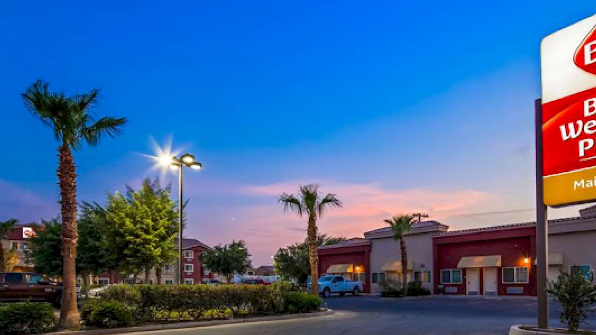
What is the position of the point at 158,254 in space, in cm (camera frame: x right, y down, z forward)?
(-628, 392, 2486)

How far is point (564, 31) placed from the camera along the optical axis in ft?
51.1

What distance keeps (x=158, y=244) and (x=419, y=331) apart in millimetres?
13371

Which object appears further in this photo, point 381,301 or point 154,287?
point 381,301

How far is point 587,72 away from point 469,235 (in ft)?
104

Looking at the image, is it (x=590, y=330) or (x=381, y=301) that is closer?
(x=590, y=330)

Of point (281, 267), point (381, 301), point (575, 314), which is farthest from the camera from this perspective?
point (281, 267)

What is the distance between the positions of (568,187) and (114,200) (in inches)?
738

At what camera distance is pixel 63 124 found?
17.2 metres

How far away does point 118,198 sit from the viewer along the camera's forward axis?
2493 cm

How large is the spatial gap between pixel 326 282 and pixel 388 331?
2851 centimetres

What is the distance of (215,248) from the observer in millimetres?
65180

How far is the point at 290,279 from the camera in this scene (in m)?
69.2

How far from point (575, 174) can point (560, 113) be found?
6.13 ft

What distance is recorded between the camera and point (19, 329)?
51.0 feet

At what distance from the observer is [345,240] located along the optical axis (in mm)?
60797

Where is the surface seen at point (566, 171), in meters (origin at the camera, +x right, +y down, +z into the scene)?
(7.37, 0.12, 14.98)

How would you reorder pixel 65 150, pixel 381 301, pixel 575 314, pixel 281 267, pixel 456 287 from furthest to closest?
1. pixel 281 267
2. pixel 456 287
3. pixel 381 301
4. pixel 65 150
5. pixel 575 314

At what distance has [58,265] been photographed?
3442 cm

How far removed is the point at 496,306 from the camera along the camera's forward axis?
3059 centimetres

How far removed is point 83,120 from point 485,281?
116ft

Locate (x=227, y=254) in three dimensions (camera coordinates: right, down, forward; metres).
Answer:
(-8.17, 10.09, 63.49)

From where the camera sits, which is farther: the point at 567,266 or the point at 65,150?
the point at 567,266
